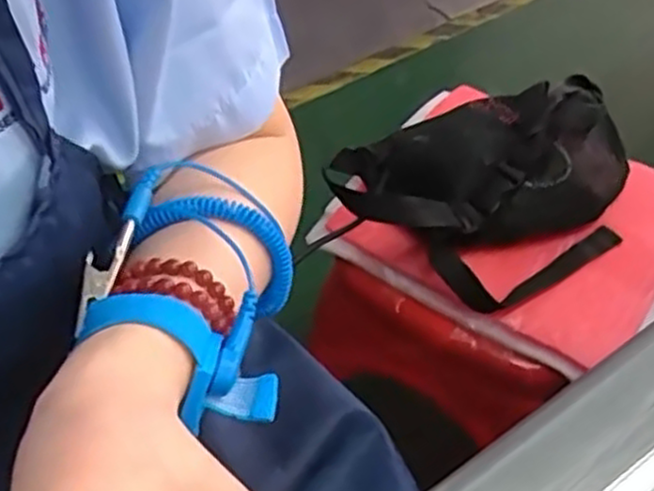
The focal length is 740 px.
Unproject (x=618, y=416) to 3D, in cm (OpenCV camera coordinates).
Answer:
(10.6, 6.2, 25.6)

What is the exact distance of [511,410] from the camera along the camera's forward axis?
638mm

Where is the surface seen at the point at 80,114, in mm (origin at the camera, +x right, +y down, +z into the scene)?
(-90, -47, 295)

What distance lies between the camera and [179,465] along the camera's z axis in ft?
0.630

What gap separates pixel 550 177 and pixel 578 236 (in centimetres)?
6.8

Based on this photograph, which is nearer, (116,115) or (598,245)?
(116,115)

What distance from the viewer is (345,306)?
2.319 feet

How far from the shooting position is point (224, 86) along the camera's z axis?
33.0 cm

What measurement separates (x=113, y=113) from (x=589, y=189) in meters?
0.483

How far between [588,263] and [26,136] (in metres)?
0.508

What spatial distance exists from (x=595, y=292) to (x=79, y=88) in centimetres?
48.9

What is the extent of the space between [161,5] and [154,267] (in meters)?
0.089

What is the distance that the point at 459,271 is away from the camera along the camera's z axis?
62.9 centimetres

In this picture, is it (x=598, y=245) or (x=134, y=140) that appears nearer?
(x=134, y=140)

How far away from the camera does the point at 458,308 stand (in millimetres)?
638

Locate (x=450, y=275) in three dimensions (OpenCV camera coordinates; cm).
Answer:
(10.7, 2.6, 63.2)

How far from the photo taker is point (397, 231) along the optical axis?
0.663 m

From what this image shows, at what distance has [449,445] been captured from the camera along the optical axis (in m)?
0.683

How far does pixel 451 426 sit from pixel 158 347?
1.638 ft

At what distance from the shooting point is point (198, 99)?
0.323 metres
